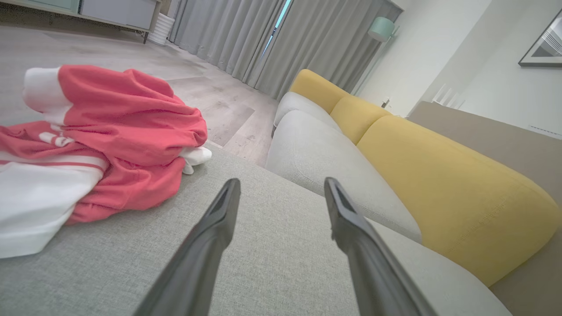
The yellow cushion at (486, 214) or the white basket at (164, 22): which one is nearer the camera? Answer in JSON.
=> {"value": "yellow cushion"}
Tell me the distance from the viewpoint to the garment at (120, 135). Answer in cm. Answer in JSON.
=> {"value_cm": 19.6}
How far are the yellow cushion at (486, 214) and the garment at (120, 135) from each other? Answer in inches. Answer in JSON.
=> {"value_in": 37.2}
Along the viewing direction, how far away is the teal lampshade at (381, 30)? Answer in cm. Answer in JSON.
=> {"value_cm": 271.7}
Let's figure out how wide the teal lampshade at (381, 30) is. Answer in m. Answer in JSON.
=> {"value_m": 0.285}
